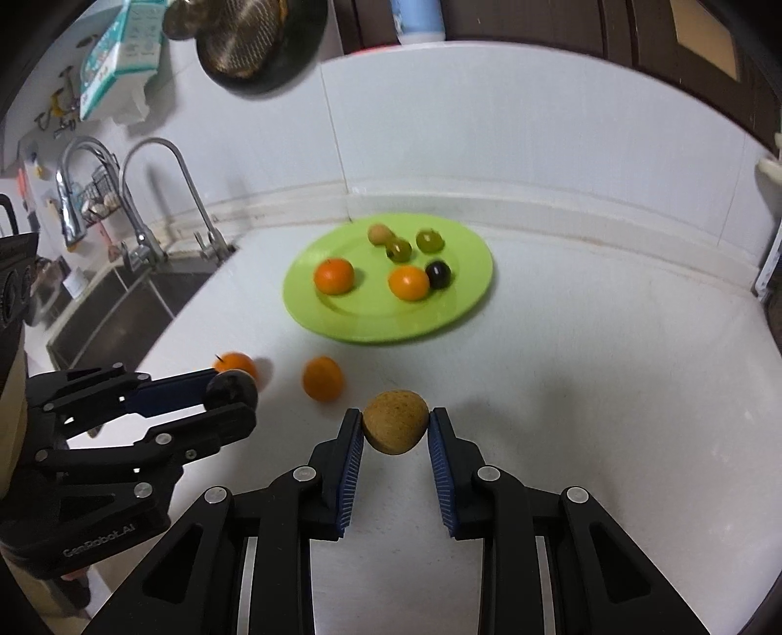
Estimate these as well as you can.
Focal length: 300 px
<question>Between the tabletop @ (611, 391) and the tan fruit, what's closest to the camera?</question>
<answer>the tan fruit</answer>
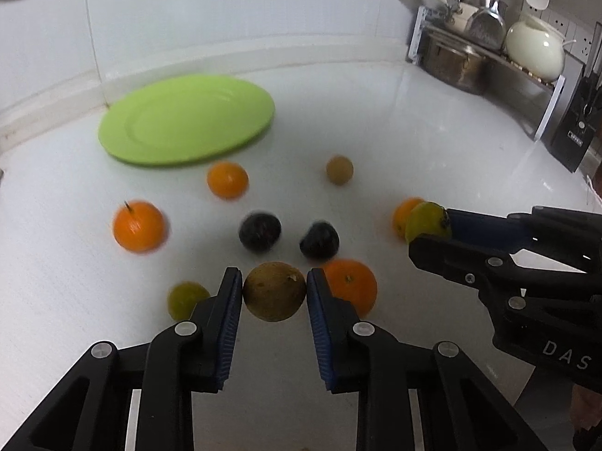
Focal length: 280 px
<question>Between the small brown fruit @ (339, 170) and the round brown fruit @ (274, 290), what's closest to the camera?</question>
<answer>the round brown fruit</answer>
